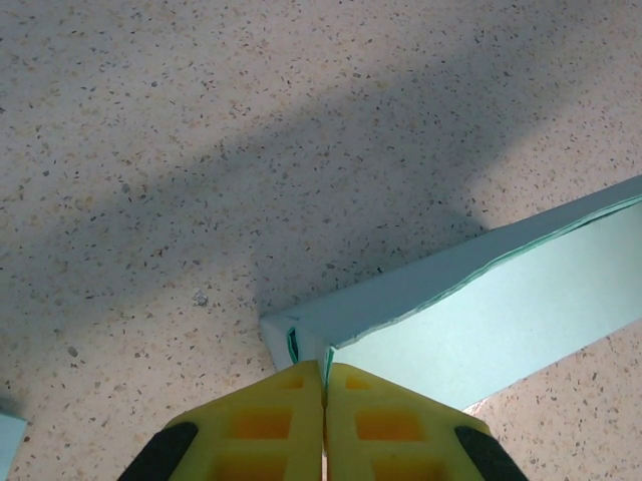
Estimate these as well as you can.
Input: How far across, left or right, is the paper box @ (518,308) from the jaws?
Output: right: 0.06 metres
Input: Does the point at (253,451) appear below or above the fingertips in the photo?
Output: below
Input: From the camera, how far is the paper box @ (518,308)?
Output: around 0.13 metres
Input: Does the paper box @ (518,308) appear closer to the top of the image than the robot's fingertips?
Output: yes
